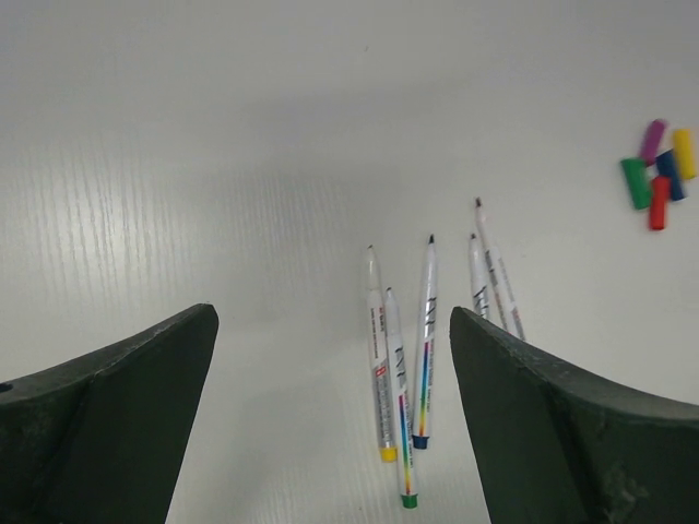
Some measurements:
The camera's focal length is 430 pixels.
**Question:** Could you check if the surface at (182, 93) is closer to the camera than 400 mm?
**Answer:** yes

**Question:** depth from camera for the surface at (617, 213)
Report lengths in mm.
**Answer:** 328 mm

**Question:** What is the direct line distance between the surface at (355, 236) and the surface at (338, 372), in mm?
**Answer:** 86 mm

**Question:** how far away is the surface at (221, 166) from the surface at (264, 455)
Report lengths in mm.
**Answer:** 174 mm

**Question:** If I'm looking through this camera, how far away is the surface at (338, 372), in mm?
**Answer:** 258 mm

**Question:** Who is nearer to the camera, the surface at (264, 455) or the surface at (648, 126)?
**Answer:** the surface at (264, 455)

